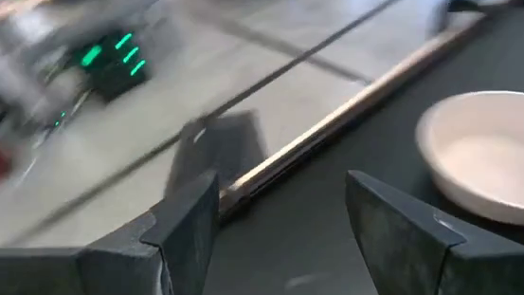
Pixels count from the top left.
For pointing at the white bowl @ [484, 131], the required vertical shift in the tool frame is down.
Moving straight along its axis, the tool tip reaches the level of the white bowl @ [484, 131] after 28.1 centimeters.
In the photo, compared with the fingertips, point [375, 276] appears lower.
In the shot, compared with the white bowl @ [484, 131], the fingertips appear lower.
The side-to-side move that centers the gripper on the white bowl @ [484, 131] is 29.4 centimeters to the right.
